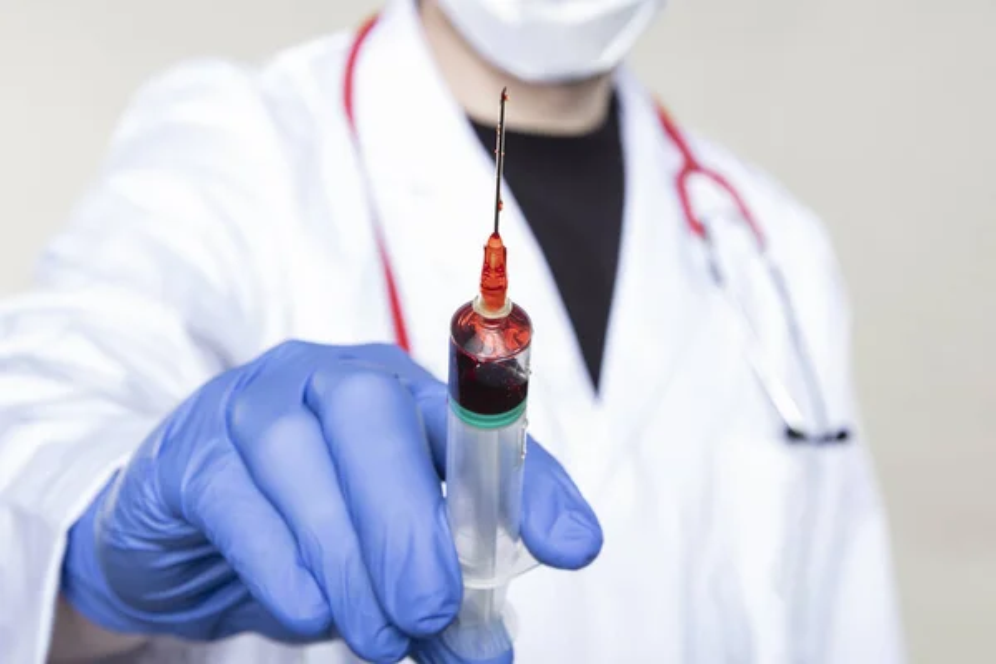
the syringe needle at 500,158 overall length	3.7 centimeters
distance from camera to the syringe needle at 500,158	49.5 centimeters
